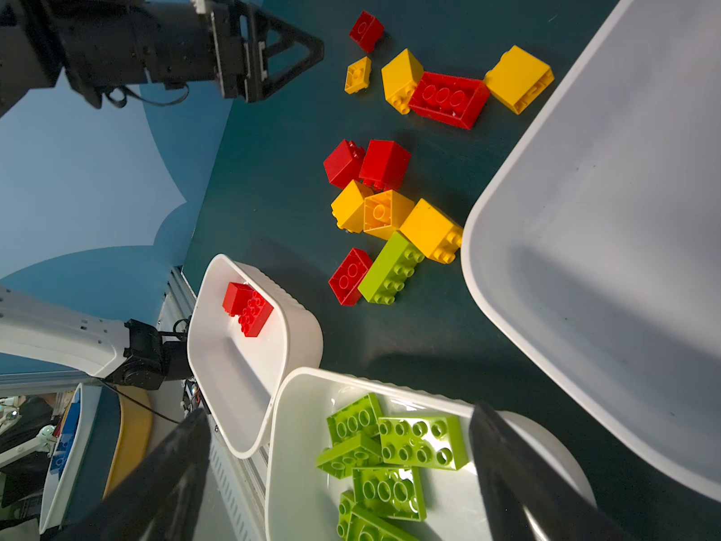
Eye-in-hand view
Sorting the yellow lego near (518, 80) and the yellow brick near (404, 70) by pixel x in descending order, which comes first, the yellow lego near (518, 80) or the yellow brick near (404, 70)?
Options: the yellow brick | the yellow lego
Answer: the yellow lego
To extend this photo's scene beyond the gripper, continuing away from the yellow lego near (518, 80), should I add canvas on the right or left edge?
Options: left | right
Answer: left
